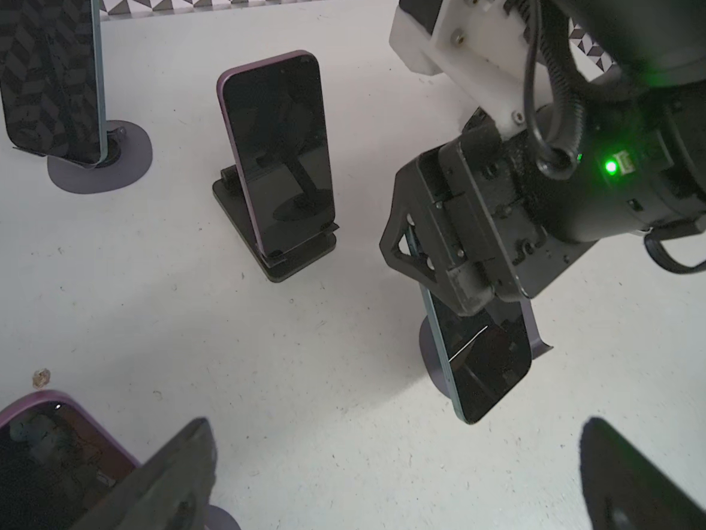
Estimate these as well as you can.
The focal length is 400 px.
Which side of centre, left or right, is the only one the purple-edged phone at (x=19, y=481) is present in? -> left
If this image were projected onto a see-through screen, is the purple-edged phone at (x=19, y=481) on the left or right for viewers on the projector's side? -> left
